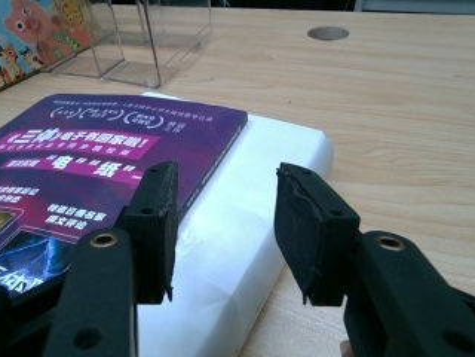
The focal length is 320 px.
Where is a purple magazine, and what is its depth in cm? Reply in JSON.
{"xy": [36, 185], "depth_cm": 17.8}
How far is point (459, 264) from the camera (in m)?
0.166
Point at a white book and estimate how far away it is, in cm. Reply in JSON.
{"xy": [273, 149], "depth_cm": 18.8}
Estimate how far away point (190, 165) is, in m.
0.175
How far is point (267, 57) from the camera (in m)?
0.373
